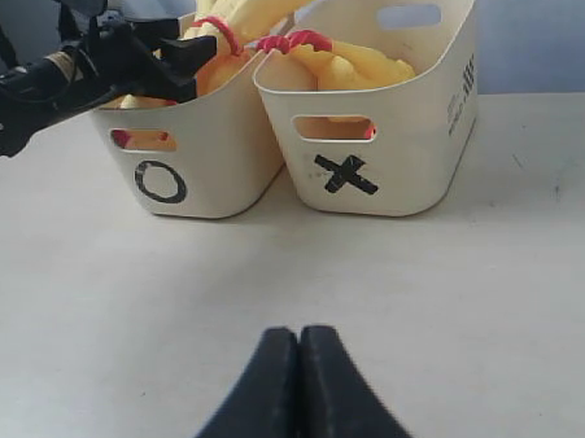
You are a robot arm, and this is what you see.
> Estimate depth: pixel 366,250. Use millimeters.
582 mm
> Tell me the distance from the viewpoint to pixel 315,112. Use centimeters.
54.3 cm
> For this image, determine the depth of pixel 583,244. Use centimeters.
52.1 cm
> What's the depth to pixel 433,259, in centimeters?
54.9 cm
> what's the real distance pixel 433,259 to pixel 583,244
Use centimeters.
11.9 cm
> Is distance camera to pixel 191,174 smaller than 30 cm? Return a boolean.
false
